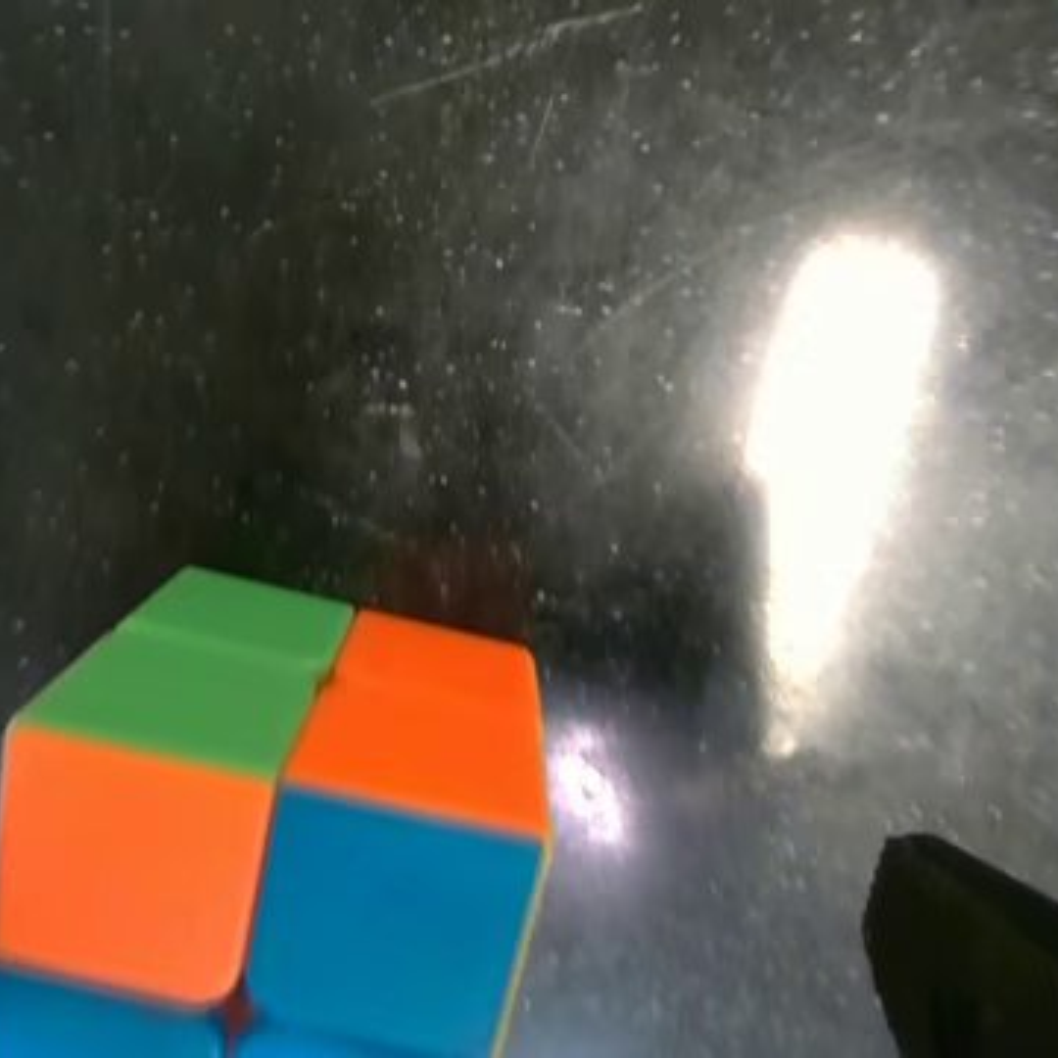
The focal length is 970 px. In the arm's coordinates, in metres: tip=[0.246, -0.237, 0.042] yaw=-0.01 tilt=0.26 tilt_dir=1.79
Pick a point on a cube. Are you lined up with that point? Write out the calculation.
Cube: pixel (286, 824)
Going straight down, the gripper lands at: (438, 833)
Gap right in the picture ~ -0.013 m
Gap up in the picture ~ 0.007 m
Picture right, in the arm's axes = (cos(yaw), sin(yaw)) = (cos(-0.01), sin(-0.01)) = (1.000, -0.010)
Picture up, in the arm's axes = (-sin(yaw), cos(yaw)) = (0.010, 1.000)
Move = gap right * picture right + gap up * picture up = -0.013 * (1.000, -0.010) + 0.007 * (0.010, 1.000) = (-0.013, 0.007) m
Goal = tip + move = (0.246, -0.237) + (-0.013, 0.007) = (0.233, -0.230) m
Distance to move = sqrt((-0.013)**2 + 0.007**2) = 0.015 m
Lined up (within 0.02 m)? 0.015 < 0.02, so yes
